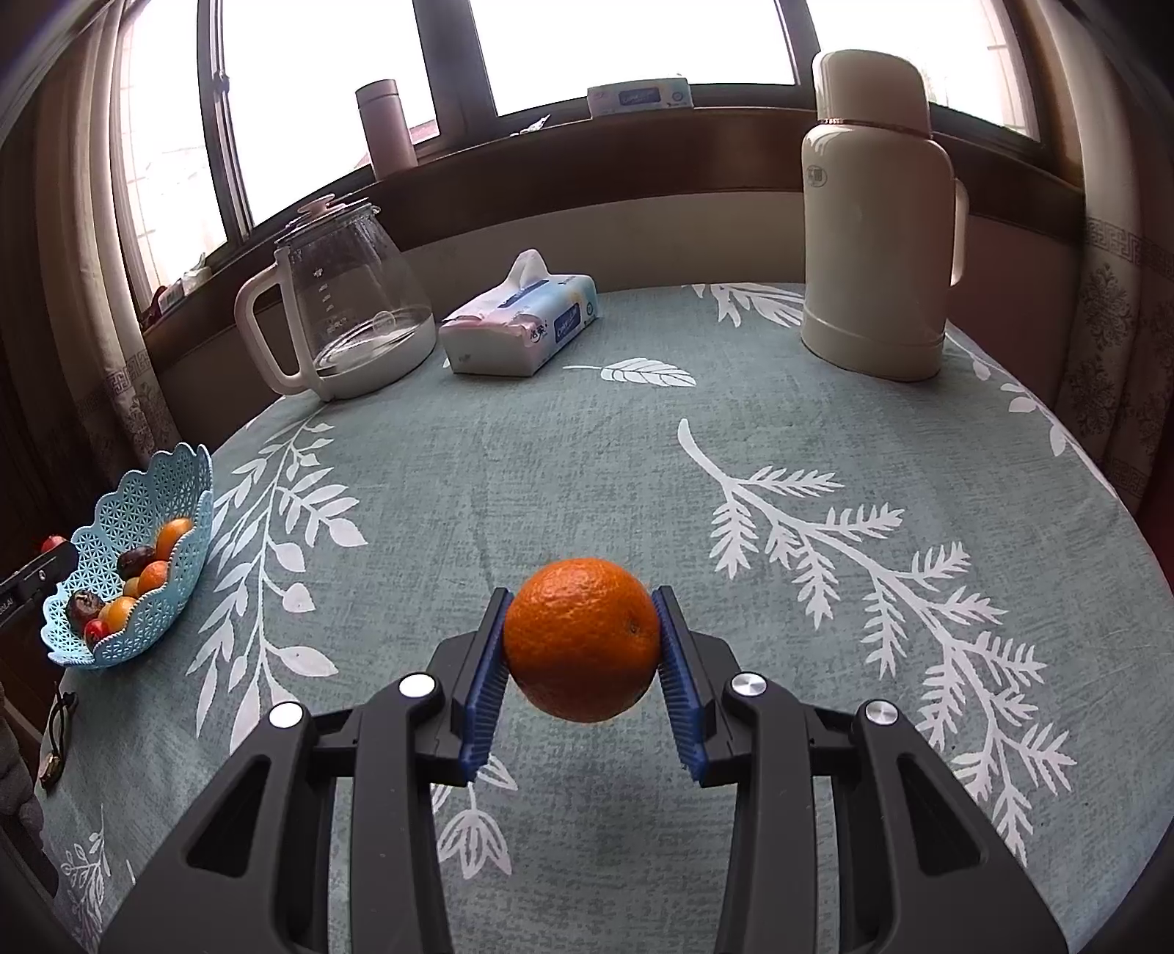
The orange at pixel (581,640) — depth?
Estimated at 90 mm.

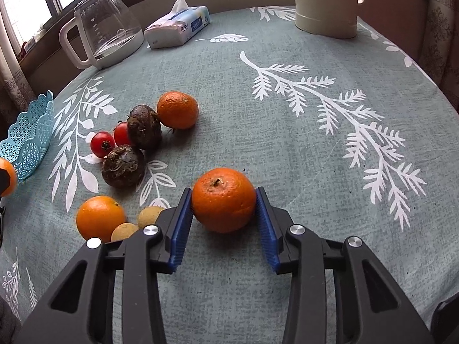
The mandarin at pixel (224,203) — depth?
Estimated at 103 mm.

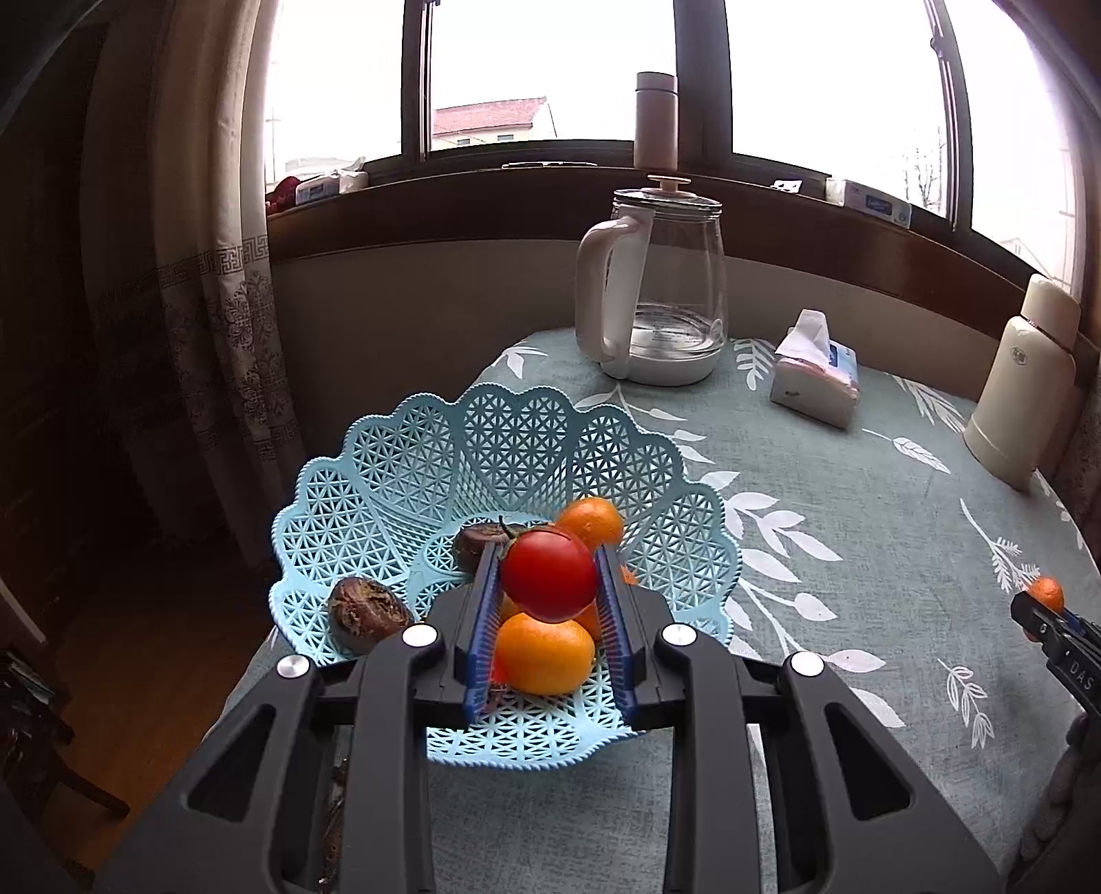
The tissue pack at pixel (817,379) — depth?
Estimated at 349 mm.

